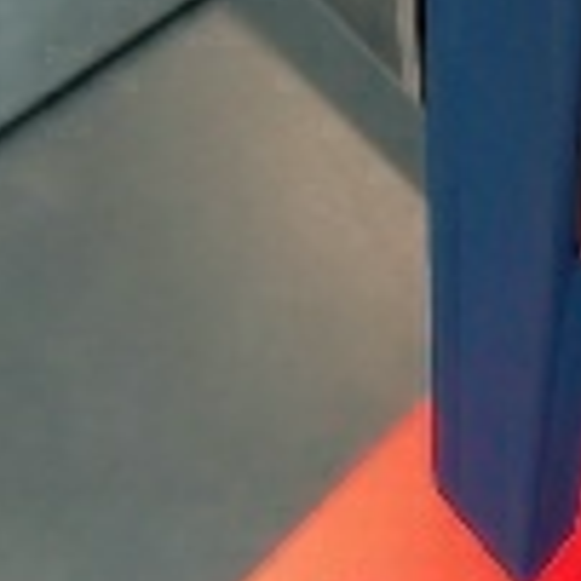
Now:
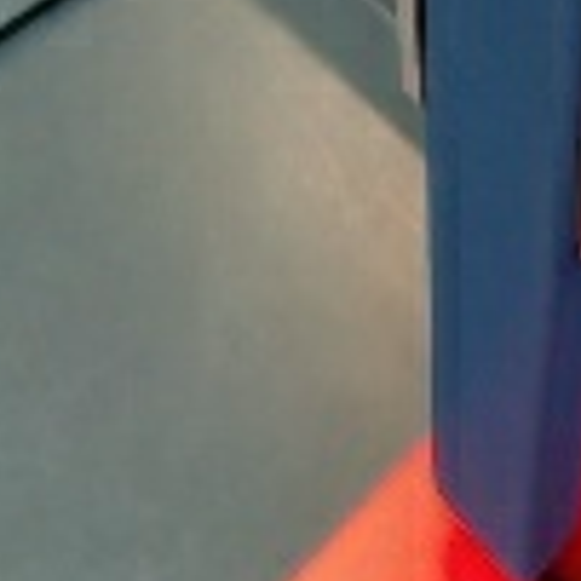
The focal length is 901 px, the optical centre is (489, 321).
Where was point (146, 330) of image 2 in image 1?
[196, 326]
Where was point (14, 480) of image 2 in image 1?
[96, 440]
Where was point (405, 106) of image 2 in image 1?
[401, 149]
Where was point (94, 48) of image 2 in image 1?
[148, 96]
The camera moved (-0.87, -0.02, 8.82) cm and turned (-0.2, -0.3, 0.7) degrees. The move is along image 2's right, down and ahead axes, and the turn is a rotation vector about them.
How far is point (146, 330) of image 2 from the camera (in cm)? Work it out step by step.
In image 1: (196, 326)
Lens distortion: small
Without the rotation = (196, 326) rotated by (0.2, 0.3, -0.7) degrees = (201, 326)
Shift in x = 201 - 146 = 55 px
Pixels from centre = 201 - 489 = -288 px
Depth = (focal length * move right - pixels from centre * move ahead) / shift = (901 * (-0.87) - (-288) * 8.82) / 55 = (-783.87 - (-2540.16)) / 55 = 1756.29 / 55 = 31.9 cm
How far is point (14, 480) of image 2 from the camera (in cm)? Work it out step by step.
In image 1: (96, 440)
Lens distortion: small, but non-square pixels can throw off triangulation
Depth by eye ~ 29.0 cm
